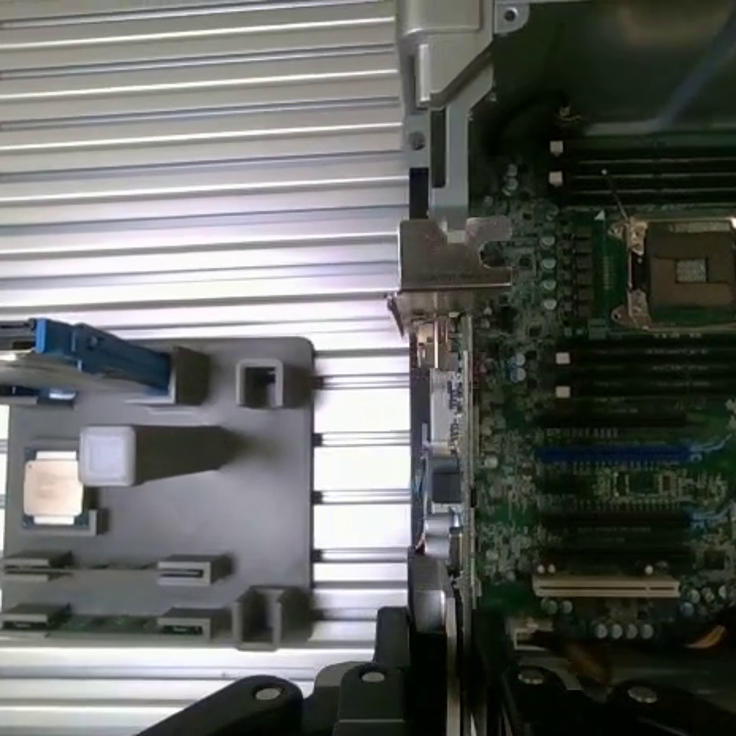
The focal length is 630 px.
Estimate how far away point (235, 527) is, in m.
0.427
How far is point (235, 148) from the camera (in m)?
0.453
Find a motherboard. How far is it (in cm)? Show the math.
Pixel: (684, 360)
Opposite edges: (684, 137), (684, 635)
Apparent span = 635 - 137 = 498 px
Physical span: about 31.6 cm
Depth = focal length * physical span / apparent span = 630 * 31.6 / 498 = 40.0 cm
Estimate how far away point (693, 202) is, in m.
0.401
